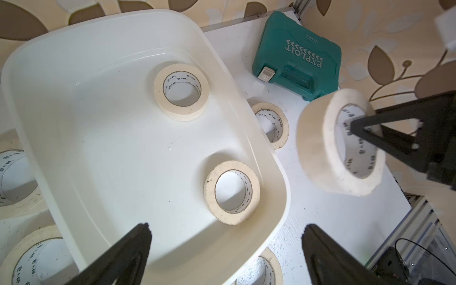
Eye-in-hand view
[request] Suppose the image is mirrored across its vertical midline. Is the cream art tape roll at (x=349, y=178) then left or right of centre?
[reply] left
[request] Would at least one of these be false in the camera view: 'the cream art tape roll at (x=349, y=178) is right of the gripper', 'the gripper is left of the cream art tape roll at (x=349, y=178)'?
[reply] no
